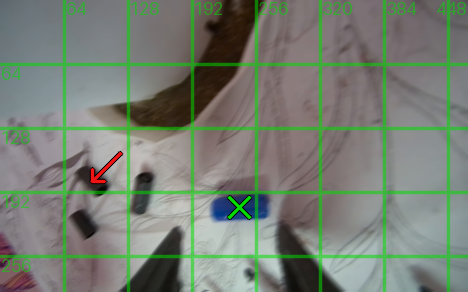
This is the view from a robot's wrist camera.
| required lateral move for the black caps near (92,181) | left |
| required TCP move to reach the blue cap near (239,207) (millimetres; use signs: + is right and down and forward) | (+7, -9, +12) |
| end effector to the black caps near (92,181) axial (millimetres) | 71 |
